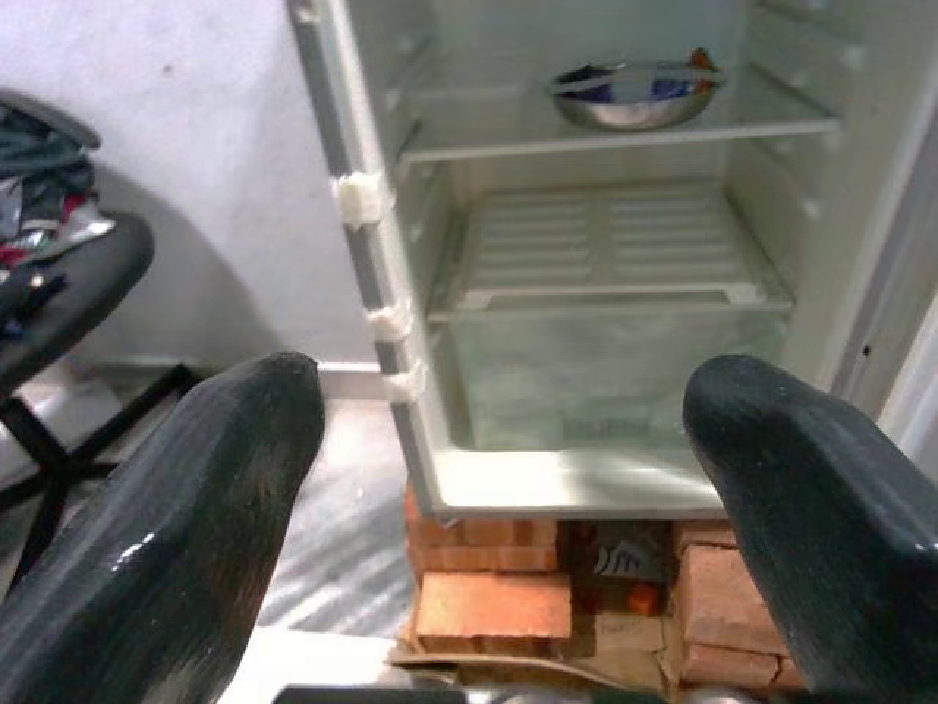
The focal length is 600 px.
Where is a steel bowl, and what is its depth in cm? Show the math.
Position in the image: (636, 93)
Opposite edges: (550, 96), (713, 96)
Span in pixels = 713 - 550 = 163 px
Physical span ~ 14.4 cm
Distance from the camera = focal length * physical span / span in pixels = 600 * 14.4 / 163 = 53.0 cm
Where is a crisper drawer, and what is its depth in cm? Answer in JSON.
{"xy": [616, 382], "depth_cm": 71.4}
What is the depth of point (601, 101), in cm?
53.4
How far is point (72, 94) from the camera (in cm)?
93.9
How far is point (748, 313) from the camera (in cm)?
62.2
